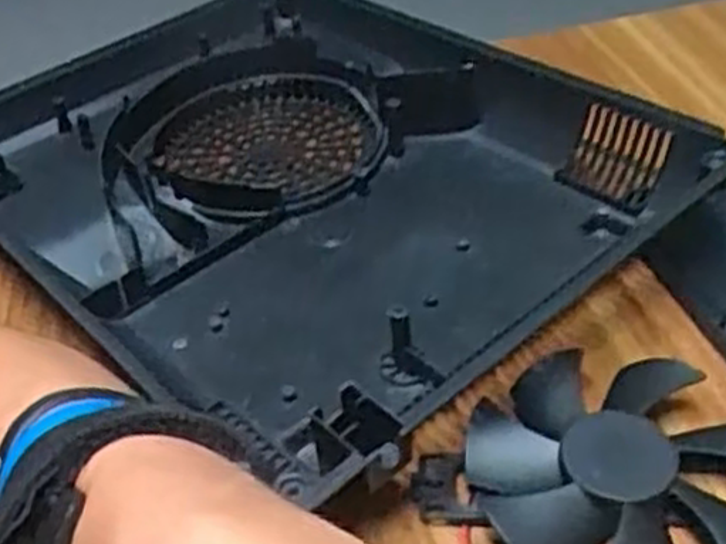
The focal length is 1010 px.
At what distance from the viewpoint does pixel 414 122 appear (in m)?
0.56

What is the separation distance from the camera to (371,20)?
611 millimetres

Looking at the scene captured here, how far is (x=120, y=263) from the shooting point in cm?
48.8

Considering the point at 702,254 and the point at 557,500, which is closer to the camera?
the point at 557,500

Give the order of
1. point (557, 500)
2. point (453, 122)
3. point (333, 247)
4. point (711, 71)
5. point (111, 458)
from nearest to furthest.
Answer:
point (111, 458) → point (557, 500) → point (333, 247) → point (453, 122) → point (711, 71)

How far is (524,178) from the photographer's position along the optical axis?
0.52 metres

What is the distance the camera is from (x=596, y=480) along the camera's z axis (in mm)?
361

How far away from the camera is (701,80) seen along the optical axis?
617 mm

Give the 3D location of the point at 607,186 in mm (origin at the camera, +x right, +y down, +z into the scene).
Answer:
(118, -42, 495)

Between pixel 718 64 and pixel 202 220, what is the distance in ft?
1.14

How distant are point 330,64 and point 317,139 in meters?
0.05

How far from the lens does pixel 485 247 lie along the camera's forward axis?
1.577ft

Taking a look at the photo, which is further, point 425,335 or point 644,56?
point 644,56

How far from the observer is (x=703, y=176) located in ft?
1.47

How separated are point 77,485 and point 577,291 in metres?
0.30

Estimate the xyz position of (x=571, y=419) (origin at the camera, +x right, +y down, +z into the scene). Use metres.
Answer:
(0.077, 0.054, 0.383)

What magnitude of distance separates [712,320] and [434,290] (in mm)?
118

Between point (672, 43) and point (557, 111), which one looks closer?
point (557, 111)

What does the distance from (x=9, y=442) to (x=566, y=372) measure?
225 mm

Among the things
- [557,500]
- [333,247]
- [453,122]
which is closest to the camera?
[557,500]

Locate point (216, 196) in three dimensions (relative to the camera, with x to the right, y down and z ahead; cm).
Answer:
(-7.5, -3.9, 51.3)

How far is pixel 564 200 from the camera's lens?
50.0cm

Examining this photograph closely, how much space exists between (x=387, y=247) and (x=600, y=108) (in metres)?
0.13
